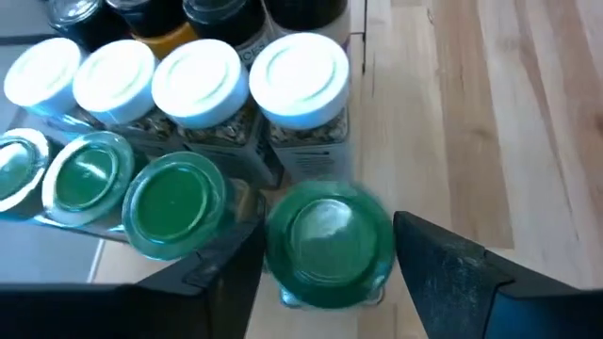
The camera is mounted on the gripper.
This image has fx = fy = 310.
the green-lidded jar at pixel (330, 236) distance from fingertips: 10 millimetres
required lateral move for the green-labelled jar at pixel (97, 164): Left
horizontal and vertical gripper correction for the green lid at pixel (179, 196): 59 millimetres left / 5 millimetres up
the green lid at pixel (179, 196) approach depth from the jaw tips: 13 millimetres
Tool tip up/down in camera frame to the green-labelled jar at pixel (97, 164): Up
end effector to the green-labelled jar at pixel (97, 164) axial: 30 millimetres
